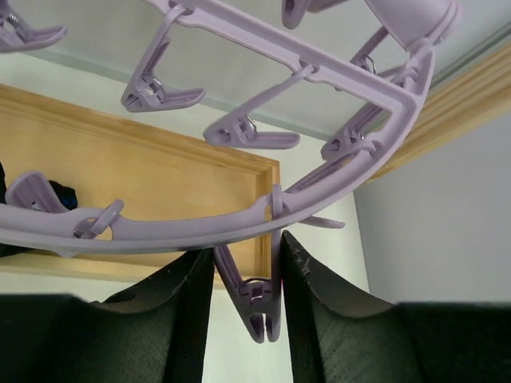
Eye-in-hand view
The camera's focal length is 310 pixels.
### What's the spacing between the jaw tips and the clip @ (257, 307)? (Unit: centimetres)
3.2cm.

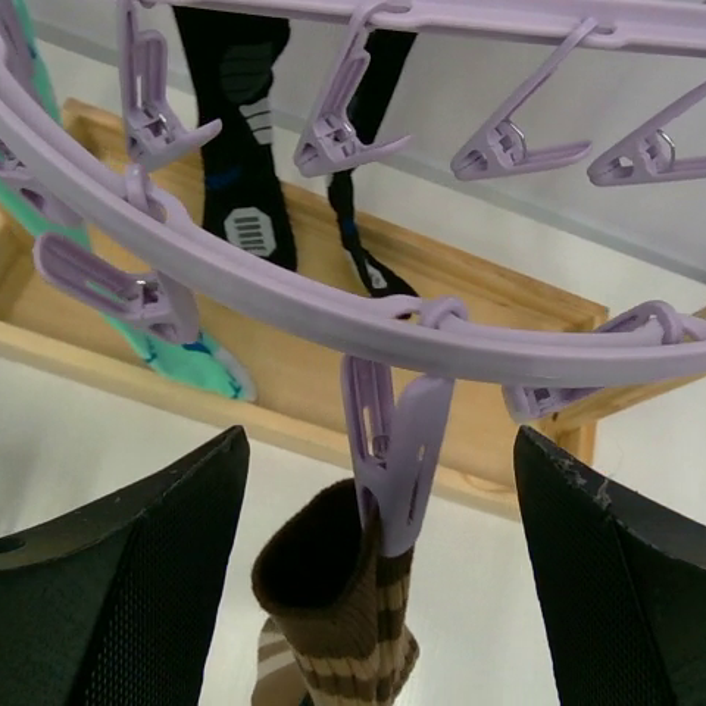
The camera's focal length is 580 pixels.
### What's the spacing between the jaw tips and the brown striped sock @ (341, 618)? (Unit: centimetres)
5.7cm.

